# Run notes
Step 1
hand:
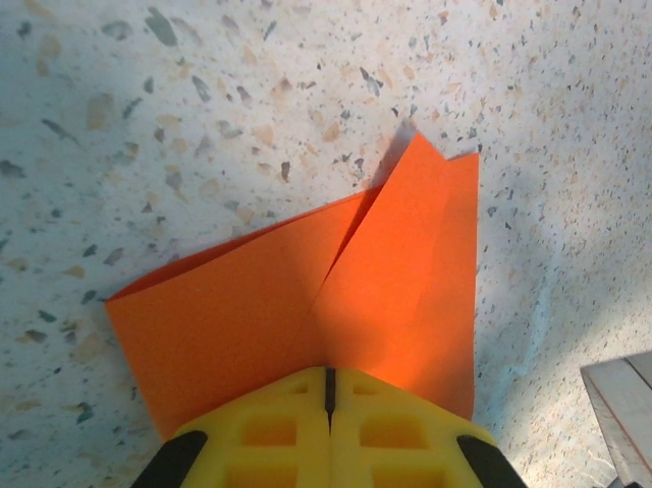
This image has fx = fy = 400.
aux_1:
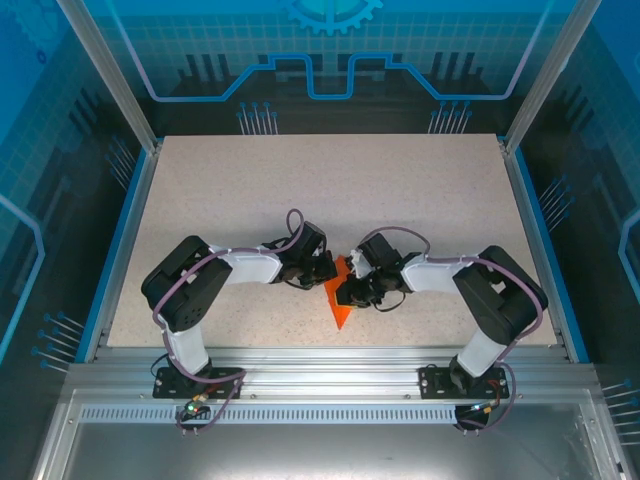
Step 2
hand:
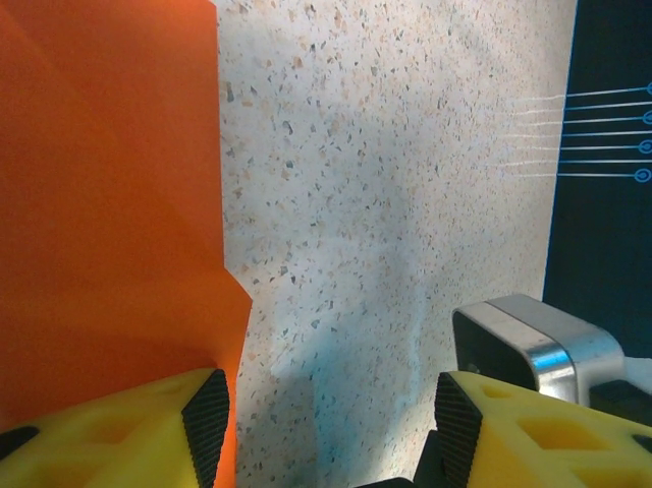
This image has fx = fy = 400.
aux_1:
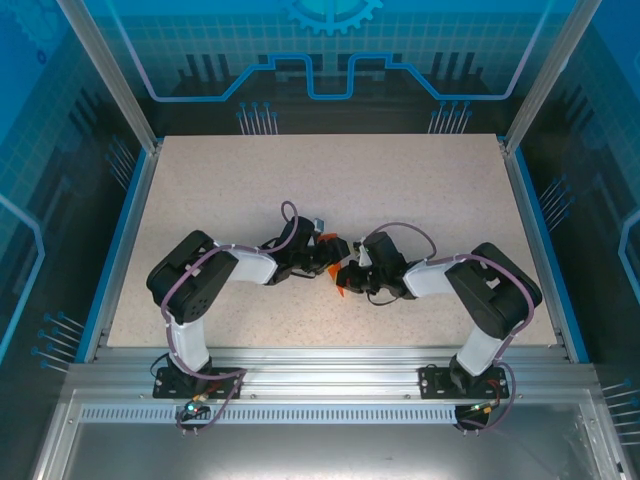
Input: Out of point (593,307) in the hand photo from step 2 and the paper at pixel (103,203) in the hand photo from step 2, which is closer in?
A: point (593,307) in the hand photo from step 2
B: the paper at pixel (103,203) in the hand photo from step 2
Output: B
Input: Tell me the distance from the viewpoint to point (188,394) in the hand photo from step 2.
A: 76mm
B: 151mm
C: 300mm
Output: A
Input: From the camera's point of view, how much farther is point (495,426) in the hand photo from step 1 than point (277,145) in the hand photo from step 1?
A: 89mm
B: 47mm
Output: A
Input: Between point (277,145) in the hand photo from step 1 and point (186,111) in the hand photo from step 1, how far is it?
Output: 17mm
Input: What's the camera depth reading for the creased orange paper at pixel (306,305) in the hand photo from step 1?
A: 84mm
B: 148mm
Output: A
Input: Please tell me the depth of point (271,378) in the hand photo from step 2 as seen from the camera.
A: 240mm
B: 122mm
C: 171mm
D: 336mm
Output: B
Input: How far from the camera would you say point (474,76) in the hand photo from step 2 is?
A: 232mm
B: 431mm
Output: A
